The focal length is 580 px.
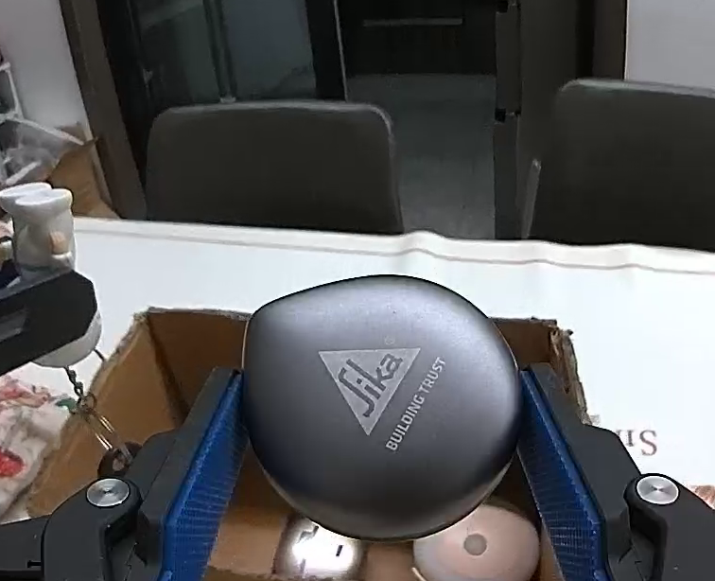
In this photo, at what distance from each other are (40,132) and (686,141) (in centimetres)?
174.8

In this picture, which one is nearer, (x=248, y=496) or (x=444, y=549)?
(x=444, y=549)

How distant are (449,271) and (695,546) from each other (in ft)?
1.690

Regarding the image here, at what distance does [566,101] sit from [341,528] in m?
0.710

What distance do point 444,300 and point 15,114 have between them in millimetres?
2012

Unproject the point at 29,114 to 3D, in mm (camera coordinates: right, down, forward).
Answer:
(-1140, -574, 1719)

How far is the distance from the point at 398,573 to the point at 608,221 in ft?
1.811

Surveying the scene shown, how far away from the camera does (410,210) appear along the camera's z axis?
2080 millimetres

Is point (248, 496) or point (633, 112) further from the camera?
point (633, 112)

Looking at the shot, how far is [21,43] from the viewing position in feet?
5.114

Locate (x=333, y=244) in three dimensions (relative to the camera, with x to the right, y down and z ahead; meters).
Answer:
(-0.026, -0.050, 0.640)

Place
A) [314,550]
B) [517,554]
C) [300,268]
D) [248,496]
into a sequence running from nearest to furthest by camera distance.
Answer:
[517,554], [314,550], [248,496], [300,268]

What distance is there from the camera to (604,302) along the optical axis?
0.505m

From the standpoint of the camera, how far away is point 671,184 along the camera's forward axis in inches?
26.01

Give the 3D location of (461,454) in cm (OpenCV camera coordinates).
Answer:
(1.8, 2.9, 9.8)

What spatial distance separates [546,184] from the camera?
741 mm

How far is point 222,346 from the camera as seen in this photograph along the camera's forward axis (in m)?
0.321

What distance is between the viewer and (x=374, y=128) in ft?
2.170

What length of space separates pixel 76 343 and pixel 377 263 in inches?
18.64

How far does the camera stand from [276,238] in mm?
662

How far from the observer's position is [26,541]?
0.234 ft

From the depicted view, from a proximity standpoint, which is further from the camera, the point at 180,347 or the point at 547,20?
the point at 547,20

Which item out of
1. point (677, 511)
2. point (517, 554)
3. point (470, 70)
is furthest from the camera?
point (470, 70)
